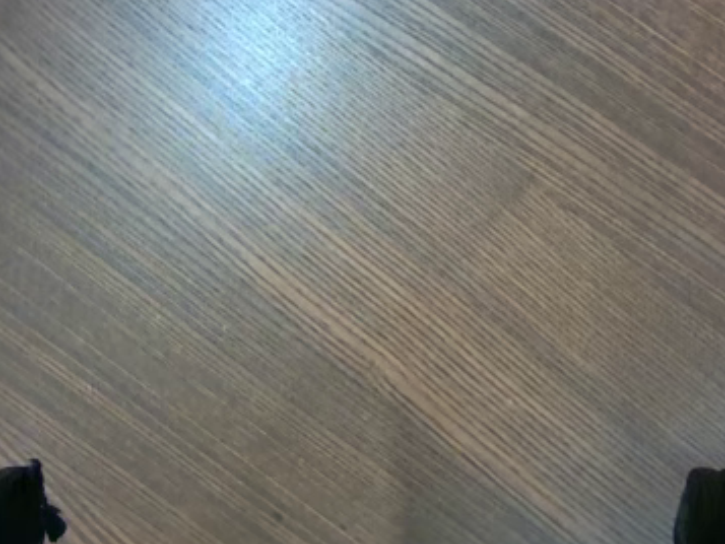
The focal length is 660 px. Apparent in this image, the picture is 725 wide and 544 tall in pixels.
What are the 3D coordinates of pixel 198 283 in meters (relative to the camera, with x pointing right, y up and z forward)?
(-0.067, -0.004, 0.267)

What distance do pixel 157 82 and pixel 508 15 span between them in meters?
0.139

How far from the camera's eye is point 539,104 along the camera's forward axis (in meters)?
0.246

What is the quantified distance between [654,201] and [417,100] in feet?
0.318

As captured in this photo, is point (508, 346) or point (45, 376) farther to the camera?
point (45, 376)

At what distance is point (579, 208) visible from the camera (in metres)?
0.248

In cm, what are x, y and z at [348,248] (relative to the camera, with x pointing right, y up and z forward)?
(-0.5, 0.9, 25.9)

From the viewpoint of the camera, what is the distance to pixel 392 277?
258 millimetres

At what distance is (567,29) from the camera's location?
9.55 inches

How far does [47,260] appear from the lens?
10.80 inches

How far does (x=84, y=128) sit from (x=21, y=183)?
1.42 inches

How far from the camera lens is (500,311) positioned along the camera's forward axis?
0.835 feet

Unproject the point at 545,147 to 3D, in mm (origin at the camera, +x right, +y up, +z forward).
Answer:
(69, 47, 247)

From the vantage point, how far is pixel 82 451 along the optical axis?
0.921 ft

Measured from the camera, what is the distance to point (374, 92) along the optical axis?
0.253m

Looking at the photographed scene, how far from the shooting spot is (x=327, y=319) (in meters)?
0.263

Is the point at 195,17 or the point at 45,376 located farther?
the point at 45,376

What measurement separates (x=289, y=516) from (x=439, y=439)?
0.071m

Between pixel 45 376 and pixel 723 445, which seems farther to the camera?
pixel 45 376

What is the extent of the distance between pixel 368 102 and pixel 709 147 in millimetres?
128

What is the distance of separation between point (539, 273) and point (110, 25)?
196mm
